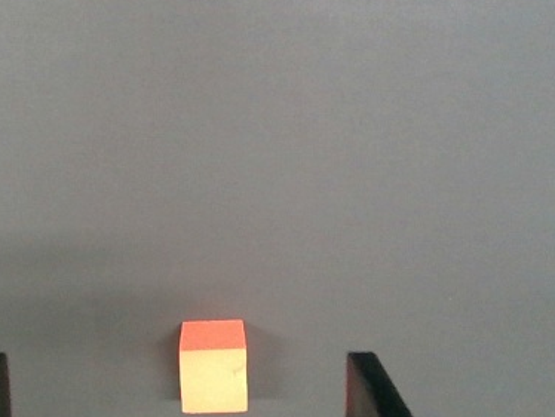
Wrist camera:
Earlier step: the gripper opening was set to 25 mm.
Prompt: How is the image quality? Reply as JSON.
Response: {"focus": "slightly soft", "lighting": "fairly even with soft shadows", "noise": "some grain"}

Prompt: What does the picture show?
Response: A small block with an orange-red top and a pale yellow side sits on a plain grey surface, with dark gripper fingers at the bottom edge.

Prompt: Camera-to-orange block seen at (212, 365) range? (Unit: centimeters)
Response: 52.7 cm

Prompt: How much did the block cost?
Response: I can't tell the block's price from the photo.

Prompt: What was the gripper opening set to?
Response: The gripper opening was set to 25 mm.

